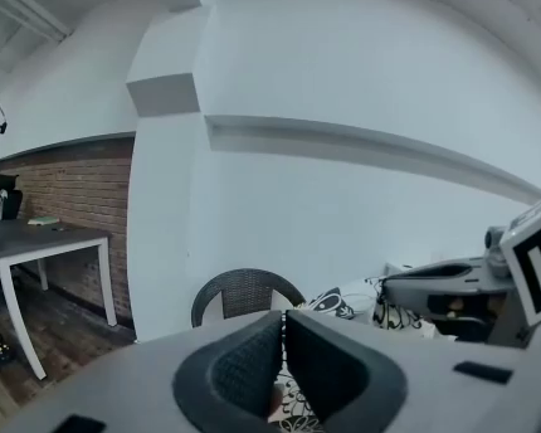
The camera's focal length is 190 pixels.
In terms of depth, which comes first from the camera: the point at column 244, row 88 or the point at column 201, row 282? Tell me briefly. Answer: The point at column 244, row 88 sits closer.
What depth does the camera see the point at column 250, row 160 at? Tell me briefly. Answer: Its depth is about 106.0 centimetres.
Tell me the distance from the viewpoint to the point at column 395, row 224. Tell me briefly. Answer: Around 103.0 centimetres.
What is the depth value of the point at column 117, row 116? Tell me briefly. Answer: Looks like 98.0 centimetres.
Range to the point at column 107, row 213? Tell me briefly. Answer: I'd say 116.0 centimetres.
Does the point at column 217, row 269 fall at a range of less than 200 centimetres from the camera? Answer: yes
